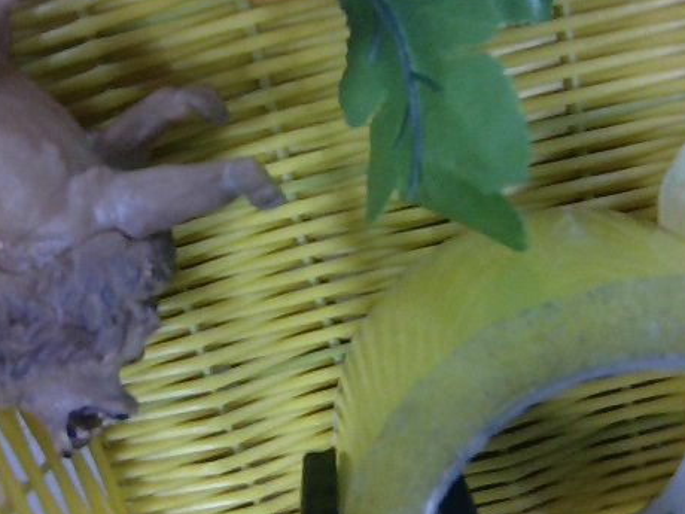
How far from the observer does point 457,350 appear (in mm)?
122

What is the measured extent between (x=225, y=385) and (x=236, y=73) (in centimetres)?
7.7

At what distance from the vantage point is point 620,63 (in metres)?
0.161

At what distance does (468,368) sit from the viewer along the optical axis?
0.122 m

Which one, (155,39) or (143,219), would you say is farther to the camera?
(155,39)

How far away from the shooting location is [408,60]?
0.132 m

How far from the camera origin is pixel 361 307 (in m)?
0.172

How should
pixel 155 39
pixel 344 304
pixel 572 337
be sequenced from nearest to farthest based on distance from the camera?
pixel 572 337 → pixel 155 39 → pixel 344 304

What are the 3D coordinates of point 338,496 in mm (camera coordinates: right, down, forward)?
(-1, 47, 136)

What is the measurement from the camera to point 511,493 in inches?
7.51

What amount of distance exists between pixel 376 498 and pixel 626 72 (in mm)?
111

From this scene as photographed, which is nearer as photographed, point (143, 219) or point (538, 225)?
point (143, 219)

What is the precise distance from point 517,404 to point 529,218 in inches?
1.98

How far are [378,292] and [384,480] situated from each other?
2.16 inches

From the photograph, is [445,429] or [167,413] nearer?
[445,429]

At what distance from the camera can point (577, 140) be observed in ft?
0.542

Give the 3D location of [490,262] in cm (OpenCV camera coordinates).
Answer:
(3.0, 0.1, 14.2)

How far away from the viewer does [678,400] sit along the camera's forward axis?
0.609 feet

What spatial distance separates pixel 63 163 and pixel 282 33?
5.5 centimetres

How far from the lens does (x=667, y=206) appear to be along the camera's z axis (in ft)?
0.506

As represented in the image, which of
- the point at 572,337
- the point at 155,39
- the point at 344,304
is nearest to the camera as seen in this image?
the point at 572,337

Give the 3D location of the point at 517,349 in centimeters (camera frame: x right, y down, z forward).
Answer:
(3.0, 1.6, 12.1)

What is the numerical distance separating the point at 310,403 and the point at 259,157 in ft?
0.211
